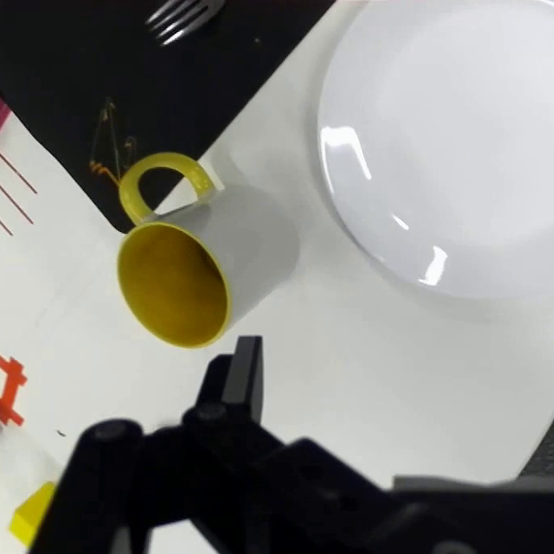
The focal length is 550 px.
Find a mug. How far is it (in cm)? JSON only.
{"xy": [201, 274], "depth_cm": 39.4}
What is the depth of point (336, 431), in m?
0.447
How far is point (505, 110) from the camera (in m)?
0.307
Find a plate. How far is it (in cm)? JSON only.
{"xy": [505, 105], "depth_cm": 30.6}
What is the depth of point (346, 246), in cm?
38.1
